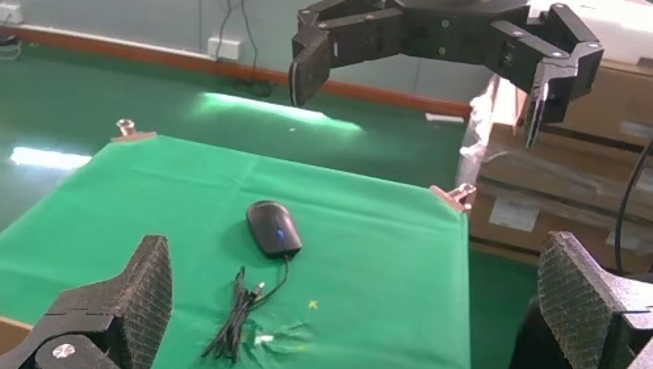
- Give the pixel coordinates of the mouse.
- x=272, y=226
